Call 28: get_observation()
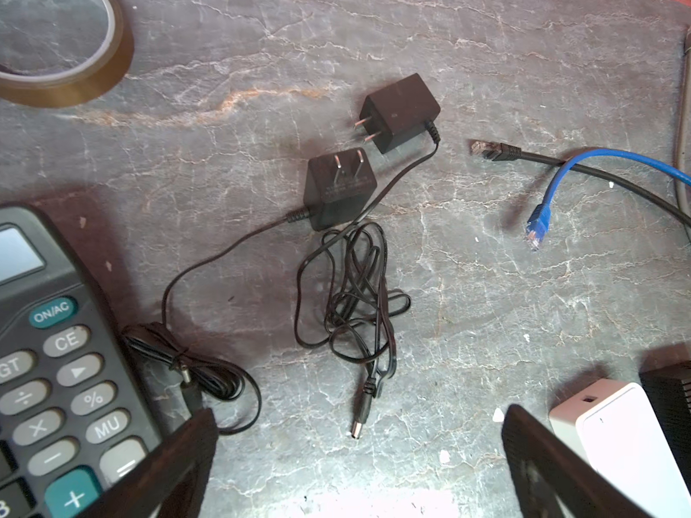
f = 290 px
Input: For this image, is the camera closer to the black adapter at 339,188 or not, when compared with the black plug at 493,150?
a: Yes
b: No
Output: a
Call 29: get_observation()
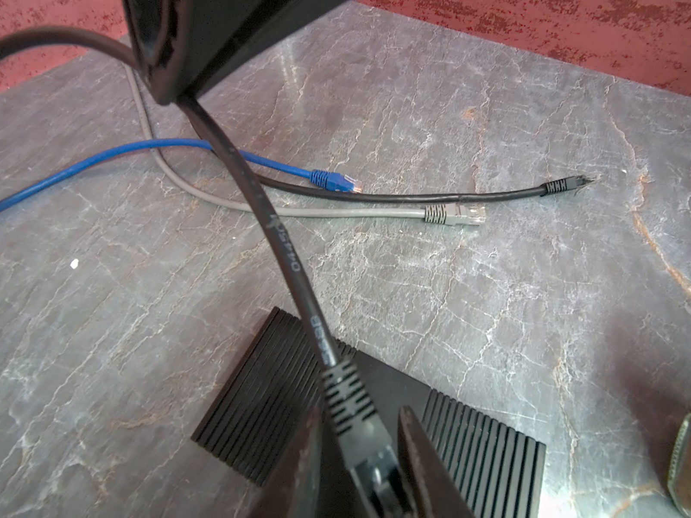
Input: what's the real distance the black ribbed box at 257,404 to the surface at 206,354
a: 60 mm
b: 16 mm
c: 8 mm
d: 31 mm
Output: a
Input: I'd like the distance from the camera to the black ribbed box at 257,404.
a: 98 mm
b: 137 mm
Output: b
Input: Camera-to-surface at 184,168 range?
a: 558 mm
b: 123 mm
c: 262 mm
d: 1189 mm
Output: c
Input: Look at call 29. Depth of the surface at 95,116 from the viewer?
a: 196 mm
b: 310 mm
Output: b
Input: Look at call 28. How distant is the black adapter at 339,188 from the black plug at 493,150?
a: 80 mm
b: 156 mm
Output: b
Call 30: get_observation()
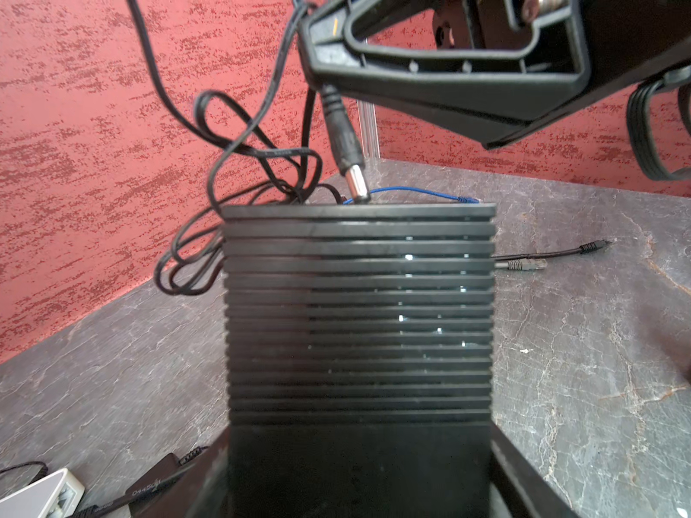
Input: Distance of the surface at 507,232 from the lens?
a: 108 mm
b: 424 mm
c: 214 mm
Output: b
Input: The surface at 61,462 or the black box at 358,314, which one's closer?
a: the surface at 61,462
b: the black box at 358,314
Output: b
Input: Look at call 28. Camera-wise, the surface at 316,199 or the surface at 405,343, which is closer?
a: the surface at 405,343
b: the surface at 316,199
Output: b
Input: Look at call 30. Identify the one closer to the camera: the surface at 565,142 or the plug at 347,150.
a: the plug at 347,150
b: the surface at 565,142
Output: a
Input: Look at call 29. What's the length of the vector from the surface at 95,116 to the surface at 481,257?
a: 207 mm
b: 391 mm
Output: b
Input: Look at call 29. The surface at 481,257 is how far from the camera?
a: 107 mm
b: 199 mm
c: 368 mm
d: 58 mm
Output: b
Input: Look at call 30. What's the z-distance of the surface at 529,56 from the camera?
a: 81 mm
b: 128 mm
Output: a
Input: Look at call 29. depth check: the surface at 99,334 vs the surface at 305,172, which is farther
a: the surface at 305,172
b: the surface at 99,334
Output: a
